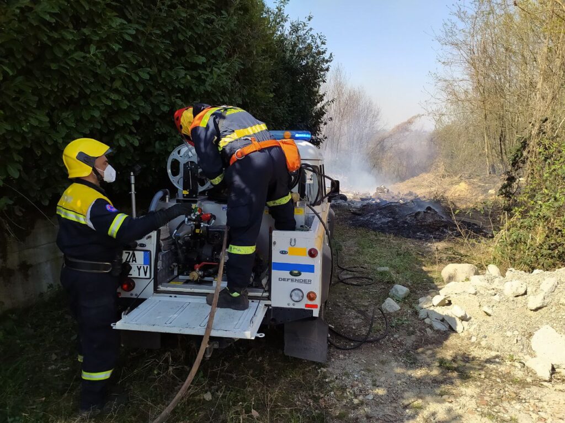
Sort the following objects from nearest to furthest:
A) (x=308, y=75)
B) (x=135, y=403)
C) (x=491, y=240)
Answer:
1. (x=135, y=403)
2. (x=491, y=240)
3. (x=308, y=75)

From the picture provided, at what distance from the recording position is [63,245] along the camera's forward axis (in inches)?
113

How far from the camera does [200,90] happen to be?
4809mm

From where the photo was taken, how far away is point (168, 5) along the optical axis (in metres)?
4.43

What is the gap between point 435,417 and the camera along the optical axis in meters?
3.05

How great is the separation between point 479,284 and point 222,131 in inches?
164

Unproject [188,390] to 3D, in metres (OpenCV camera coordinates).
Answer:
(-0.80, 1.54, 3.21)

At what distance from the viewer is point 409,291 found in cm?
589

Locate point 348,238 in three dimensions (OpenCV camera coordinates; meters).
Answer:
(1.72, 0.70, 9.78)

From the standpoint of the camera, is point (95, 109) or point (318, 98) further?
point (318, 98)

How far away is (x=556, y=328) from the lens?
4438 millimetres

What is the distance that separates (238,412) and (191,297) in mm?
1022

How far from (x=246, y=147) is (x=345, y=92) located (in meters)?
33.7

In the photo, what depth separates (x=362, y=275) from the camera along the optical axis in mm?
6703

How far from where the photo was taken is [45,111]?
318cm

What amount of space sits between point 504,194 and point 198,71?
5719 mm

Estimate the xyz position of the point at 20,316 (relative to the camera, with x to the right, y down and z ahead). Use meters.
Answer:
(-2.85, 1.15, 4.09)

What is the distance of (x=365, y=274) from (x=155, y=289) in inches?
168

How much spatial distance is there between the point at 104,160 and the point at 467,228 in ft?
32.0

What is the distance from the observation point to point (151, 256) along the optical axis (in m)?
3.32

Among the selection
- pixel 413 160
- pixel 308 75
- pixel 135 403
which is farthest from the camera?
pixel 413 160

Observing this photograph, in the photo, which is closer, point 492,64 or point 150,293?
point 150,293
